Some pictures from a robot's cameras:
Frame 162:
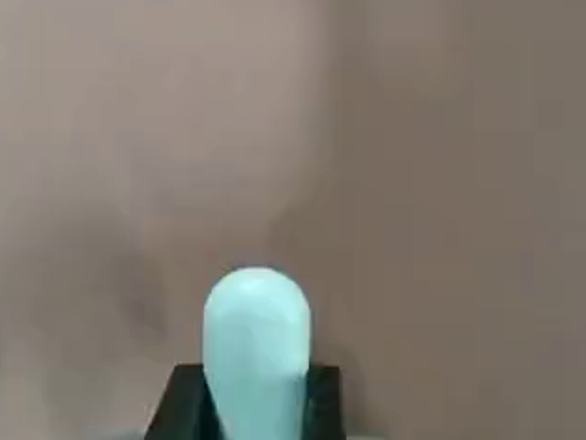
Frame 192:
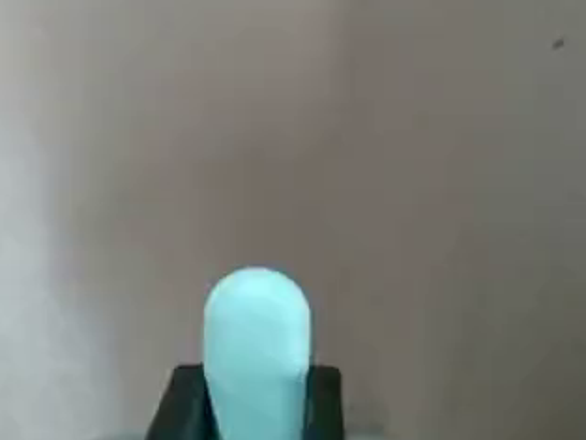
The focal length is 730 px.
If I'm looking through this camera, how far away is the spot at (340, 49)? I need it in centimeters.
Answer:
27.4 centimetres
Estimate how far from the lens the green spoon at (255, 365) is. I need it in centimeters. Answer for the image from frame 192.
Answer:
14.2 centimetres
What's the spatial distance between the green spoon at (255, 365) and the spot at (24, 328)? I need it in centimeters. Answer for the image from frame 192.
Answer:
17.2 centimetres
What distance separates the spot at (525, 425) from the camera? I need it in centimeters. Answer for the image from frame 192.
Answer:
31.2 centimetres
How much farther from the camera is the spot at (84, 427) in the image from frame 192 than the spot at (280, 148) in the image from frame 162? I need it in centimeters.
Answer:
10.0 centimetres
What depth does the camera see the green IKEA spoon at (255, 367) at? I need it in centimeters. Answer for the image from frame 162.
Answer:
14.0 centimetres
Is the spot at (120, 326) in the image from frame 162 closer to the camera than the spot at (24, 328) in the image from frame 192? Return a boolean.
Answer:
true
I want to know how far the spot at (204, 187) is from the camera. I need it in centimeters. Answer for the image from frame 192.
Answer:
28.0 centimetres
